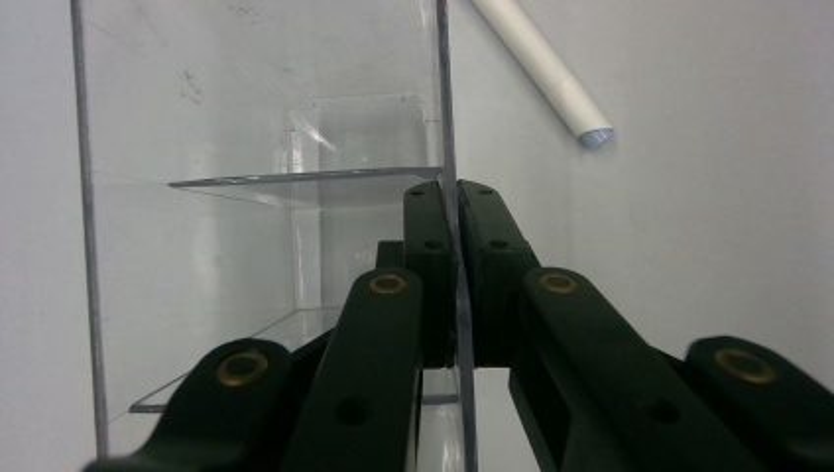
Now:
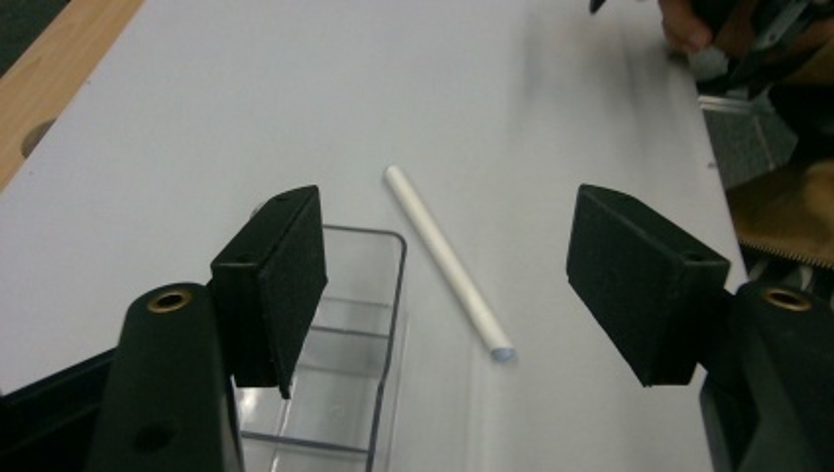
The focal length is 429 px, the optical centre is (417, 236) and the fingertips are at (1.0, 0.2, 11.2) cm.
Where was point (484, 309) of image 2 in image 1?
[564, 77]
